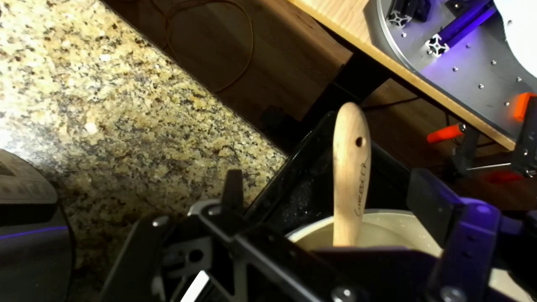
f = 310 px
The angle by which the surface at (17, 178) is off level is 90 deg.
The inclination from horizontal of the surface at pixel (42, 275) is 60 deg.
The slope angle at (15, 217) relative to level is 90 deg.
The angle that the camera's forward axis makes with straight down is 11 deg.
